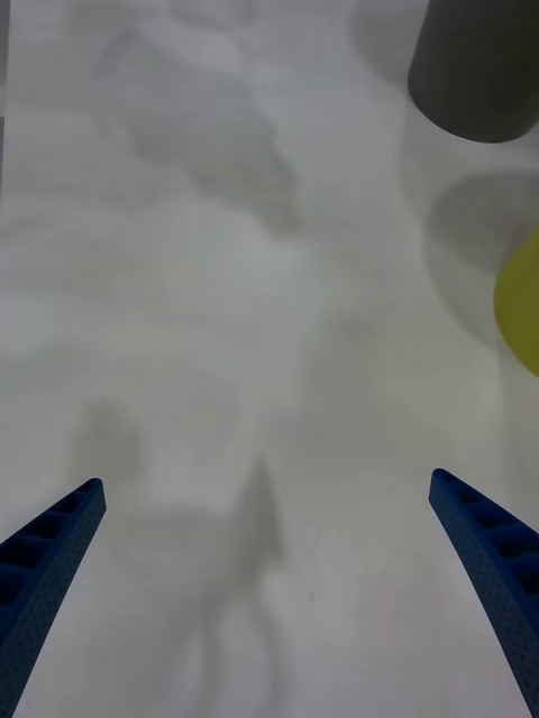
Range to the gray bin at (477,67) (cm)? That's 42.4cm.
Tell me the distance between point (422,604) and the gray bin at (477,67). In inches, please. Roughly 19.0in in a straight line.
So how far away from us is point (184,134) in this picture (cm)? About 44.0cm.
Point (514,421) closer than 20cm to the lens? no
